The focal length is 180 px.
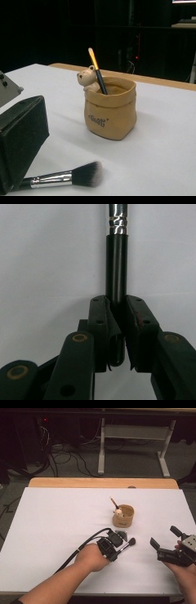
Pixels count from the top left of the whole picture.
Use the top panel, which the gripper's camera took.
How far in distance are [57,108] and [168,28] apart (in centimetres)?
91.3

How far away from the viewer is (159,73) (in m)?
1.64

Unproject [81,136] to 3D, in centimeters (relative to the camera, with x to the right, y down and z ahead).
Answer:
(-2.6, 6.1, 28.6)

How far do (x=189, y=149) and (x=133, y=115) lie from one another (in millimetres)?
92

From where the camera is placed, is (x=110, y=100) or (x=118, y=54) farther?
(x=118, y=54)

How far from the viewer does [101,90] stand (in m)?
0.27

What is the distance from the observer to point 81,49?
5.217ft

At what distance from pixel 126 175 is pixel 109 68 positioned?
1.52 meters

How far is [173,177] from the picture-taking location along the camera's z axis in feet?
0.65

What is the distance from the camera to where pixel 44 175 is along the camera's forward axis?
0.22 metres

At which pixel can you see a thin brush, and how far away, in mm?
(97,75), 272 mm

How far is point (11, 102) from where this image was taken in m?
0.42

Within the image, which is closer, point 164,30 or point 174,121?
point 174,121

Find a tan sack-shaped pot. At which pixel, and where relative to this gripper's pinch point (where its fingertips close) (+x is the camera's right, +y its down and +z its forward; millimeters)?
(109,110), offset (-4, 11, 134)

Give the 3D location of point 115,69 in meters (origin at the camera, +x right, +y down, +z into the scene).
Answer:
(0.174, -0.275, 1.724)

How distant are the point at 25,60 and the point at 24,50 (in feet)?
0.26

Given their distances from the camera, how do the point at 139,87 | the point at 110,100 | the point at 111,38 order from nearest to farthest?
the point at 110,100
the point at 139,87
the point at 111,38

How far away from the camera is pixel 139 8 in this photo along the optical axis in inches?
72.51

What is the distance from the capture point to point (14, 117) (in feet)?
0.23
